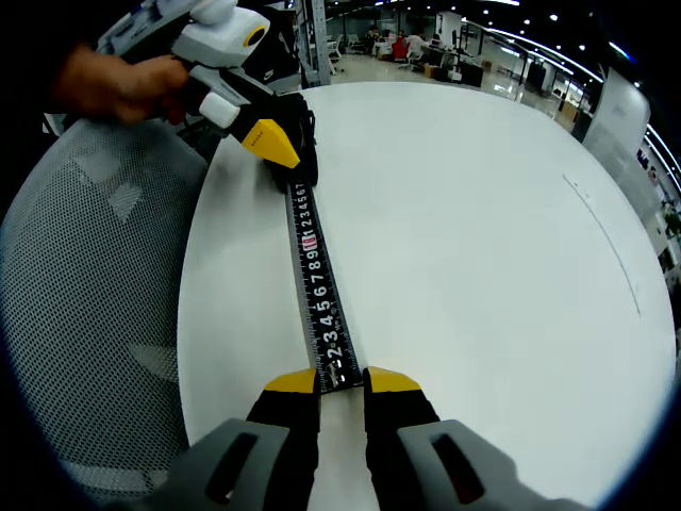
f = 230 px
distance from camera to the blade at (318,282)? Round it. Estimated at 14 cm.
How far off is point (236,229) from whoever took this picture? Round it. 19 cm.
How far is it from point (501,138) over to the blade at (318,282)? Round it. Around 41 cm.
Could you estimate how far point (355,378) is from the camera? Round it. It's about 11 cm away.
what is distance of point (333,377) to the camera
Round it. 11 cm from the camera.
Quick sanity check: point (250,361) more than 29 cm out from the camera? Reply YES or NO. NO
